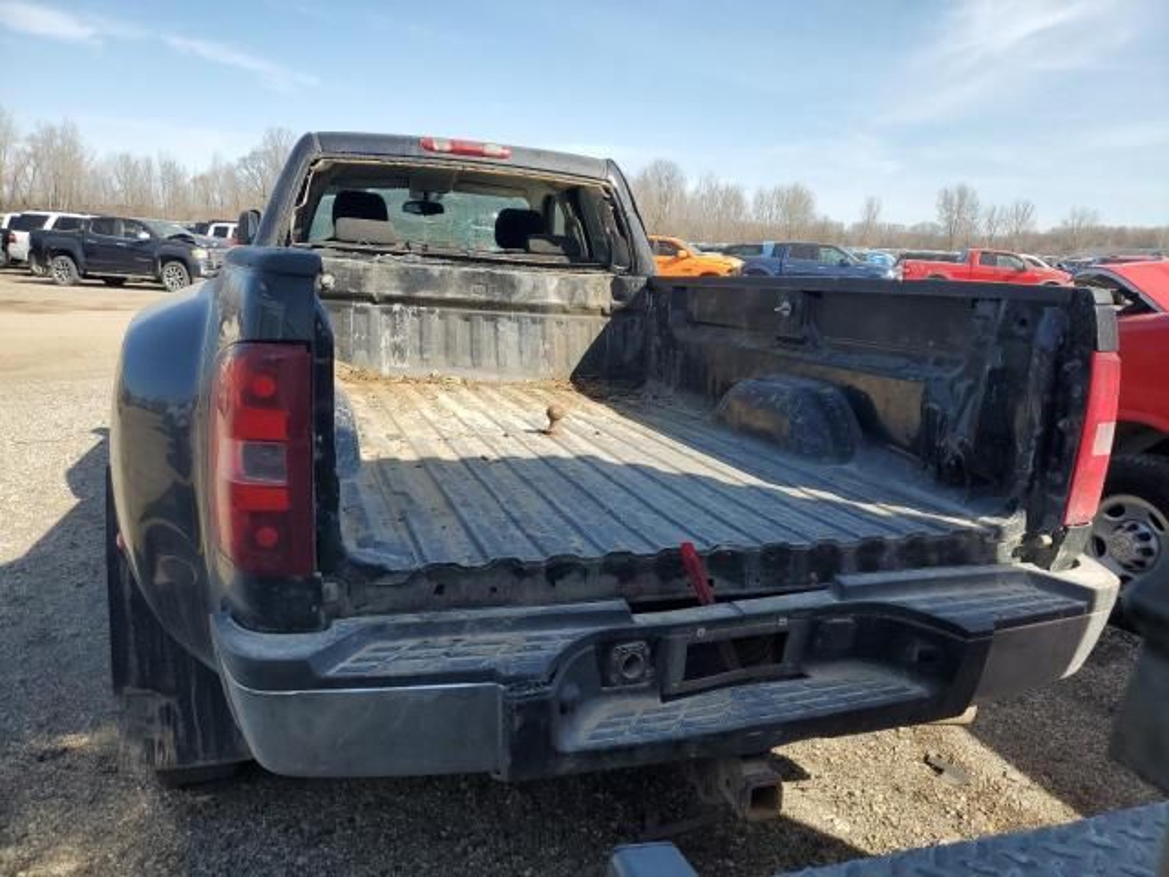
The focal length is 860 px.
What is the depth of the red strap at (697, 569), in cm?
213.7
